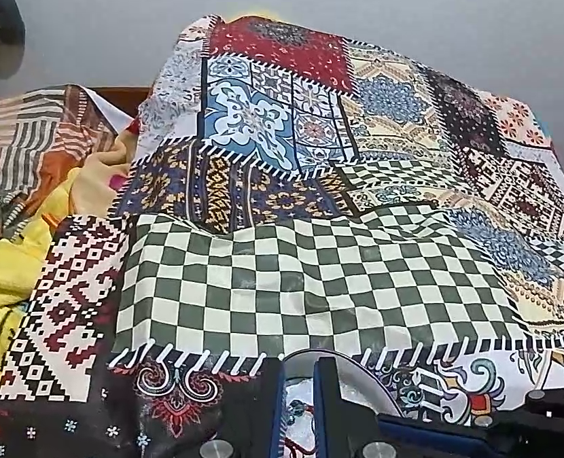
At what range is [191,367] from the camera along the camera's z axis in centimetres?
20.2

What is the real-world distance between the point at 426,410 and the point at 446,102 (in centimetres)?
60.6

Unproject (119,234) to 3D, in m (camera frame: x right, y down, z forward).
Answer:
(-0.120, 0.002, 0.293)

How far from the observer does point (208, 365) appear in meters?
0.21

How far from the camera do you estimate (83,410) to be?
0.17 metres

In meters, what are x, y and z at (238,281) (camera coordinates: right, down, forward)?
(-0.026, 0.031, 0.247)

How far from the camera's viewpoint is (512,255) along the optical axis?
1.068ft

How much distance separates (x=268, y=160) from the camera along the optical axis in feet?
1.57

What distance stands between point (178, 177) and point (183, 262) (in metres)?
0.18

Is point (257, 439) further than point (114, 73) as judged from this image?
No

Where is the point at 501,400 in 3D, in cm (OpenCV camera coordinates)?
(12.7, 9.8, 20.3)

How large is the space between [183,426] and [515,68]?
170.9cm

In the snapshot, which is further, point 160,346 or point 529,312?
point 529,312

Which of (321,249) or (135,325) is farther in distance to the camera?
(321,249)

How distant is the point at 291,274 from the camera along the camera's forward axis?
25.6 cm

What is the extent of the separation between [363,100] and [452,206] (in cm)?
31.4

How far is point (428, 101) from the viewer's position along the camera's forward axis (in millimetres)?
660

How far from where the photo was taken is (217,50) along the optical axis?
0.57 m

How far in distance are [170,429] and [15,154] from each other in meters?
0.73

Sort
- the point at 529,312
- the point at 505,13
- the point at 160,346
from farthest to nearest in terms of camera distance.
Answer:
1. the point at 505,13
2. the point at 529,312
3. the point at 160,346

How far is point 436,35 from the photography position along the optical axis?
1.32 meters

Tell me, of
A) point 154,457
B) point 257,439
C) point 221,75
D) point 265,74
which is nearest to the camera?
point 257,439

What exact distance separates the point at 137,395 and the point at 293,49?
23.38 inches
